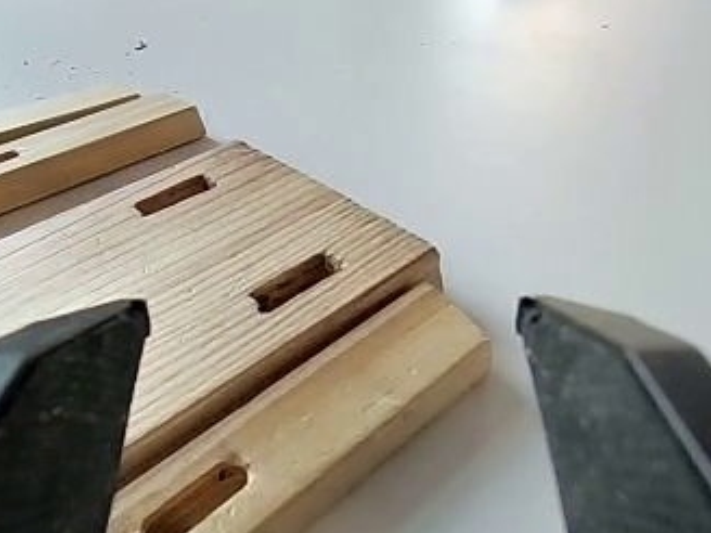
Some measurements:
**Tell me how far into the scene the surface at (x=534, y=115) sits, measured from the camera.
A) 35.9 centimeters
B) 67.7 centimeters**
A) 35.9 centimeters

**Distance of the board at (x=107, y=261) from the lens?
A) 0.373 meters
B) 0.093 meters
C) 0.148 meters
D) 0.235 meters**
D) 0.235 meters

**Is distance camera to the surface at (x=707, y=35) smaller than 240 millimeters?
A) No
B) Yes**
A) No

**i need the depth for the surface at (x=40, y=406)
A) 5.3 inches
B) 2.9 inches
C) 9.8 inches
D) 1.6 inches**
B) 2.9 inches

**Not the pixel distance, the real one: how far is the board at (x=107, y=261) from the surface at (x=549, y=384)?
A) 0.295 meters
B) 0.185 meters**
B) 0.185 meters

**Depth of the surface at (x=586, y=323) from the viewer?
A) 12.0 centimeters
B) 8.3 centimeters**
B) 8.3 centimeters

